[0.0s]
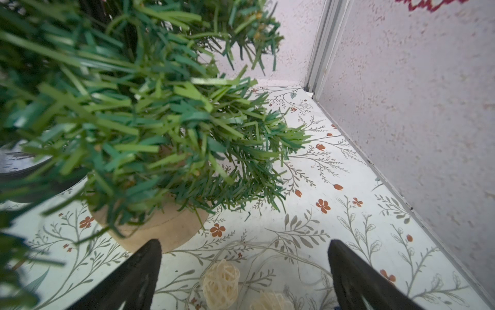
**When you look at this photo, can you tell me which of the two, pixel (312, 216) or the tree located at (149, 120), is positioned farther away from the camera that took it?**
Pixel (312, 216).

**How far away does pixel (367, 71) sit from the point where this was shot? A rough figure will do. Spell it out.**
Thirty-two centimetres.

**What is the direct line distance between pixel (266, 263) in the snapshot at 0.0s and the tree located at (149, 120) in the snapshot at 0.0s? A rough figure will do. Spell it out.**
Sixteen centimetres.

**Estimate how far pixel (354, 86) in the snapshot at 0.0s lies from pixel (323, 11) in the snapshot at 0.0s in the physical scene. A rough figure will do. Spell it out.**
Eighteen centimetres.

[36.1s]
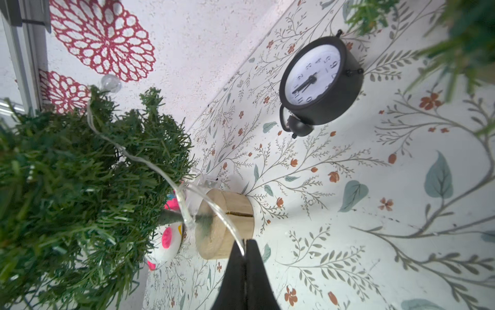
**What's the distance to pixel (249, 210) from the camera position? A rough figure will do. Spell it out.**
Twenty-seven centimetres.

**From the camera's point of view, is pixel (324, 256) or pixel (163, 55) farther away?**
Pixel (163, 55).

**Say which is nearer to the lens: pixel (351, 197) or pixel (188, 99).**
Pixel (351, 197).

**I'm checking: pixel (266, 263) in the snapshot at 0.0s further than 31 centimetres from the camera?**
No.

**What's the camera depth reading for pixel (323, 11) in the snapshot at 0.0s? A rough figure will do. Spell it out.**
Thirty-nine centimetres.

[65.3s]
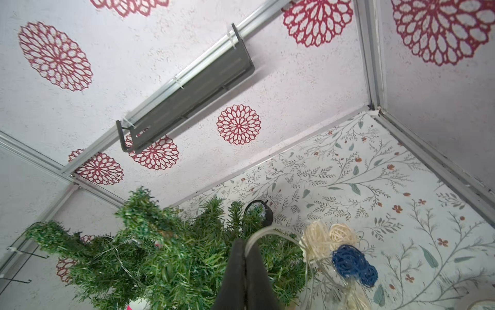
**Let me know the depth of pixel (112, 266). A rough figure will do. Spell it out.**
Thirty-nine centimetres.

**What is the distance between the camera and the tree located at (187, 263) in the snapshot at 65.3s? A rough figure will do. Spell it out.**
Twenty-three centimetres.

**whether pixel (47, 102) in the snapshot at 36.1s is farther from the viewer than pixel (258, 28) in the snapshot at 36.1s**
Yes.

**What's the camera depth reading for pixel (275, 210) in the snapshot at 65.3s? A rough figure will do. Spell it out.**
Fifty-five centimetres.

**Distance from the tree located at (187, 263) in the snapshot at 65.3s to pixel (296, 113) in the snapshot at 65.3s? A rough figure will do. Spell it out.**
Fifty-seven centimetres.

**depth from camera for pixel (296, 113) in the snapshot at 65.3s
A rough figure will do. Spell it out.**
Sixty-five centimetres.

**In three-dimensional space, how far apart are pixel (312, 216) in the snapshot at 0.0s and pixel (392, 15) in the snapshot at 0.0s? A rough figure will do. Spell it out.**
Thirty-two centimetres.

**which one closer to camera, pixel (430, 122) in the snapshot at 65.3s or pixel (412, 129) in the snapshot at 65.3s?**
Pixel (430, 122) in the snapshot at 65.3s.

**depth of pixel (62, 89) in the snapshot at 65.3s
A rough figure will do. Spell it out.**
Fifty-five centimetres.

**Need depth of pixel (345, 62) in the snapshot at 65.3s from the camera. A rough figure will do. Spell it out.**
Fifty-five centimetres.

